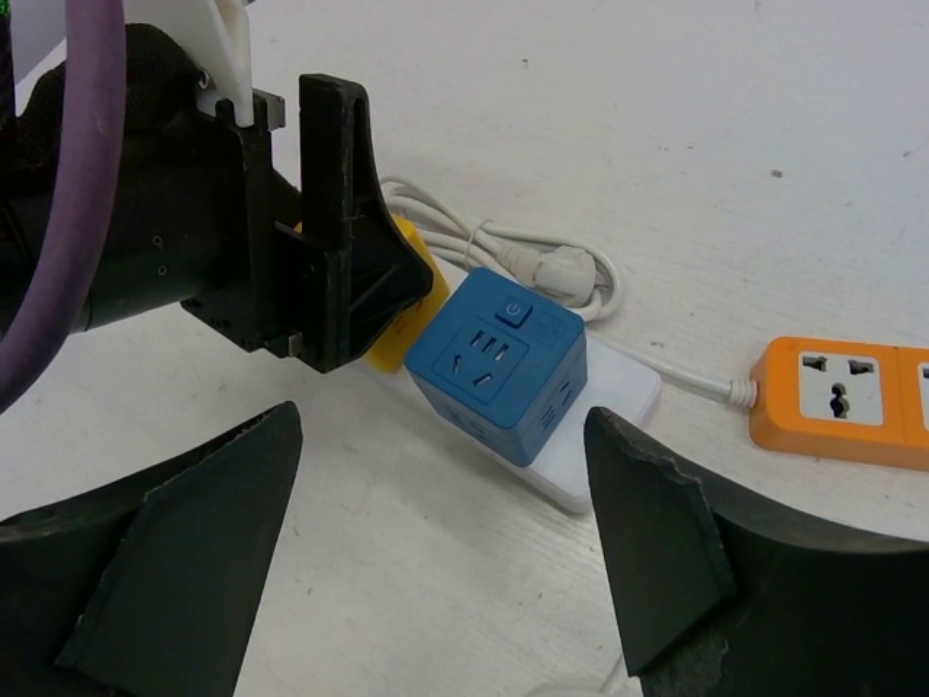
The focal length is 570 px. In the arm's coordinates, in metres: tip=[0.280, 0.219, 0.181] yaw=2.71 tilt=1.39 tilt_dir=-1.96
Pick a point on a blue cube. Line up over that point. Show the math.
Blue cube: at (497, 363)
Where the gripper would land: (521, 540)
Offset right in the image ≈ 0.004 m
Offset up in the image ≈ 0.054 m
Image right, in the arm's axes = (cos(yaw), sin(yaw)) = (cos(2.71), sin(2.71)) = (-0.908, 0.418)
Image up, in the arm's axes = (-sin(yaw), cos(yaw)) = (-0.418, -0.908)
Move = offset right × image right + offset up × image up = 0.004 × (-0.908, 0.418) + 0.054 × (-0.418, -0.908) = (-0.026, -0.047) m
Goal = tip + move = (0.280, 0.219) + (-0.026, -0.047) = (0.254, 0.172) m
Length of the move = √((-0.026)² + (-0.047)²) = 0.054 m
Lined up already (within 0.02 m)? 0.054 ≥ 0.02, so no
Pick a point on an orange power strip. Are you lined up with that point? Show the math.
Orange power strip: at (849, 400)
Where the gripper would land: (521, 540)
Offset right in the image ≈ 0.156 m
Offset up in the image ≈ 0.050 m
Image right, in the arm's axes = (cos(yaw), sin(yaw)) = (cos(2.71), sin(2.71)) = (-0.908, 0.418)
Image up, in the arm's axes = (-sin(yaw), cos(yaw)) = (-0.418, -0.908)
Move = offset right × image right + offset up × image up = 0.156 × (-0.908, 0.418) + 0.050 × (-0.418, -0.908) = (-0.163, 0.020) m
Goal = tip + move = (0.280, 0.219) + (-0.163, 0.020) = (0.117, 0.239) m
Length of the move = √((-0.163)² + 0.020²) = 0.164 m
Lined up (within 0.02 m)? 0.164 ≥ 0.02, so no
